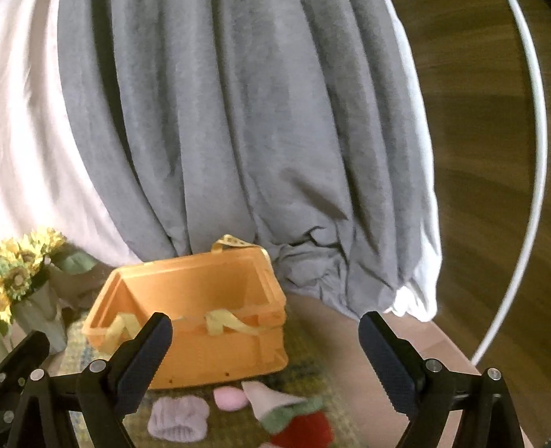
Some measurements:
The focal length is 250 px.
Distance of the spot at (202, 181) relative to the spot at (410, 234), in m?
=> Approximately 0.381 metres.
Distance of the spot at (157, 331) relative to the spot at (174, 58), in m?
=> Approximately 0.453 metres.
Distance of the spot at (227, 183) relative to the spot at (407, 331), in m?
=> Approximately 0.454 metres.
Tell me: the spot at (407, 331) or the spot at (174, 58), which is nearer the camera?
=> The spot at (174, 58).
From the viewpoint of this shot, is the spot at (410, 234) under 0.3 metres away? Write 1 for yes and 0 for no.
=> 0
